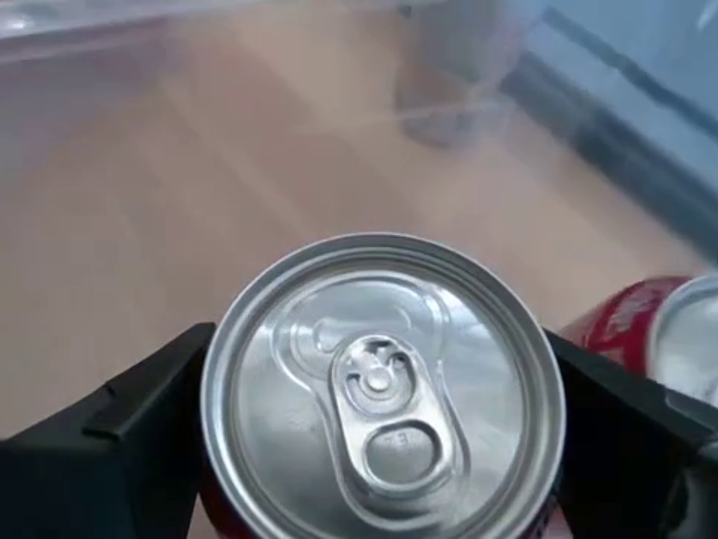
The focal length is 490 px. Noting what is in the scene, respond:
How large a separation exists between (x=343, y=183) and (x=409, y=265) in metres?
0.181

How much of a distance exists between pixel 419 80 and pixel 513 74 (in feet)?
0.291

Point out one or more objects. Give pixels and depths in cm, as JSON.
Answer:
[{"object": "red soda can", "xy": [382, 387], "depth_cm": 8.0}]

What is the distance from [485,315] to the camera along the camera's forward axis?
87 millimetres

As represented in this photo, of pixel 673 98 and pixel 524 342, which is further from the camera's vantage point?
pixel 673 98

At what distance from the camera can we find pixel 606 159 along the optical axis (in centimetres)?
28.3

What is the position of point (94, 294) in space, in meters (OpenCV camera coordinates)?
(-0.128, 0.012, 0.227)

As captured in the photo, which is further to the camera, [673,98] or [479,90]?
[673,98]

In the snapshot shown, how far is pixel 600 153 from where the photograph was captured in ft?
0.931

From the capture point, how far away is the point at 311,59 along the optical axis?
302 millimetres

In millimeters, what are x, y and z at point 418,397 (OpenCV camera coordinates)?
(9, 21, 78)

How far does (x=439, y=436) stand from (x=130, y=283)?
0.655 feet

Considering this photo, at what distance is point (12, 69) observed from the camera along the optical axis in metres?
0.279

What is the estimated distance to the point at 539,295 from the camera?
247 millimetres

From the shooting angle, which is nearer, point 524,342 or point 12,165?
point 524,342

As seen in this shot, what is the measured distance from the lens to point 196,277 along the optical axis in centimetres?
23.6

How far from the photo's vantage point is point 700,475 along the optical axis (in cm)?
6.2

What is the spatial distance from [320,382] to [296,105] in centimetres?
23.7
